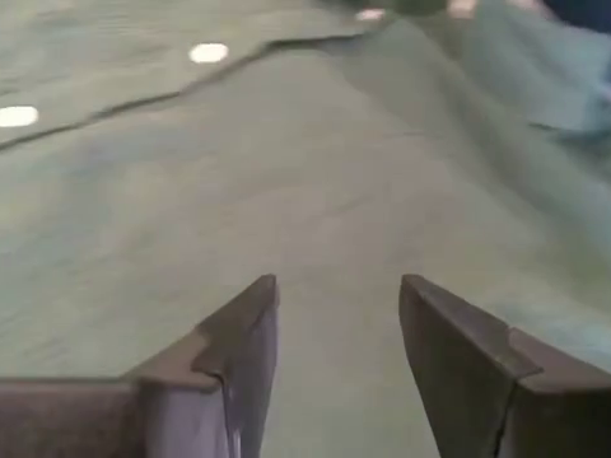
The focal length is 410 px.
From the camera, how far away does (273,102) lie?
221mm

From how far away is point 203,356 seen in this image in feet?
0.210

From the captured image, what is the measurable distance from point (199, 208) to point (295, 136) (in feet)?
0.204

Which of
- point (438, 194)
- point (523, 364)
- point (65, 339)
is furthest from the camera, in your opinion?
point (438, 194)

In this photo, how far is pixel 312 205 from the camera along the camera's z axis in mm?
202

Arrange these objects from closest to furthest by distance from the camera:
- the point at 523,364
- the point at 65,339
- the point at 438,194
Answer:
the point at 523,364 → the point at 65,339 → the point at 438,194

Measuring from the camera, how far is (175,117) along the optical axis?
210 mm

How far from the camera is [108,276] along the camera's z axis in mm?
178

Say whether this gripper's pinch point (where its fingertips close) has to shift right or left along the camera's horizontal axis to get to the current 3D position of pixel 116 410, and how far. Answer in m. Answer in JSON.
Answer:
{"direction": "left", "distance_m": 0.026}

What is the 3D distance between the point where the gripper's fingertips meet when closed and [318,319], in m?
0.076

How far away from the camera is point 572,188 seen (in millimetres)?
224

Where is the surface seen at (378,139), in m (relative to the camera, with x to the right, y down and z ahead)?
(0.039, -0.048, 0.221)

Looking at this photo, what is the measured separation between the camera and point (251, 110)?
0.218 metres

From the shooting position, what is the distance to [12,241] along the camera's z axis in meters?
0.177

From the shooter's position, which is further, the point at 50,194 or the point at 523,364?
the point at 50,194

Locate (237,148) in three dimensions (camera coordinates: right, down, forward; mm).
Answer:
(-34, -41, 208)

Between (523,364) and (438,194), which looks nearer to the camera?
(523,364)

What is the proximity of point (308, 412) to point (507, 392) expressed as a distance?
0.396 ft

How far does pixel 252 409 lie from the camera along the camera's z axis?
7.6 cm

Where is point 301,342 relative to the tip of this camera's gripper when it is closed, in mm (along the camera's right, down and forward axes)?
(-12, 30, 69)

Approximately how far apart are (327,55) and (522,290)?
16.3 centimetres

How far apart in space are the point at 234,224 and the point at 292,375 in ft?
0.236

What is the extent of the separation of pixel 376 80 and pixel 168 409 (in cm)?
22.7

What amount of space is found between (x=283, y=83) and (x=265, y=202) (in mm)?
73

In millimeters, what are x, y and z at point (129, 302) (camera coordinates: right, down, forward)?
(-75, 31, 175)

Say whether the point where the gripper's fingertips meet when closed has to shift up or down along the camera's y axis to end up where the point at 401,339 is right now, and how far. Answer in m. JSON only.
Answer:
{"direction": "down", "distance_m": 0.030}
